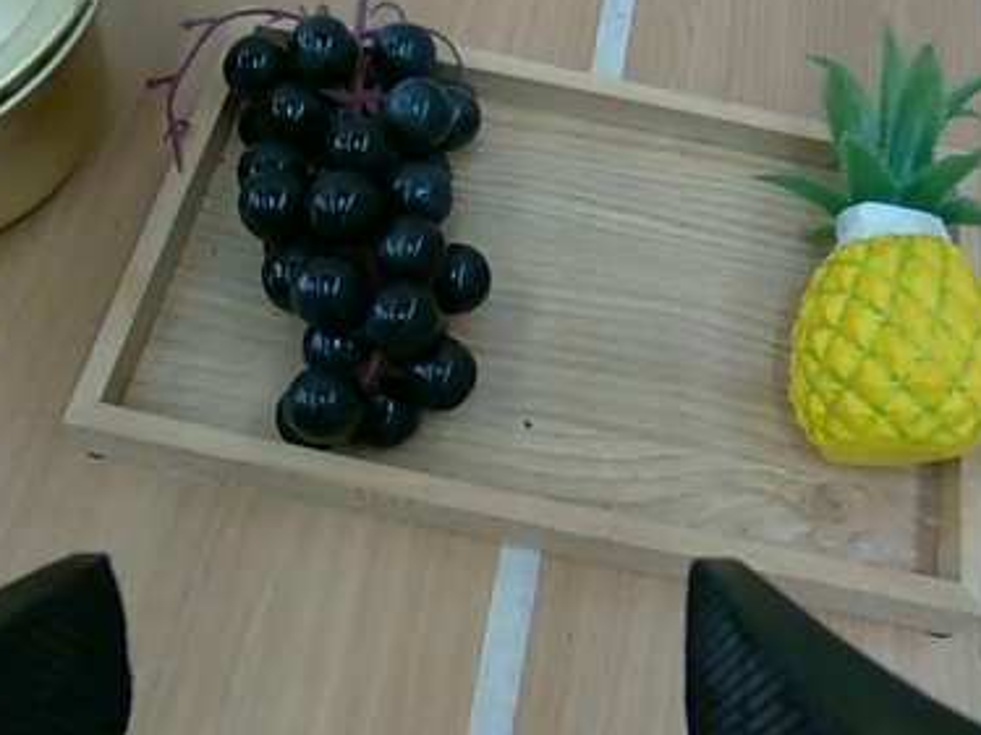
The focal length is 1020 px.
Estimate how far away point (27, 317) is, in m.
0.319
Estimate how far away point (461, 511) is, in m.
0.279
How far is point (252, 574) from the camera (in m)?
0.289
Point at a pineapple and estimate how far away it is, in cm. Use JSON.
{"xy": [898, 357], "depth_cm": 26.3}
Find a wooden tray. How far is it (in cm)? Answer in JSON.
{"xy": [626, 435], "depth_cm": 30.8}
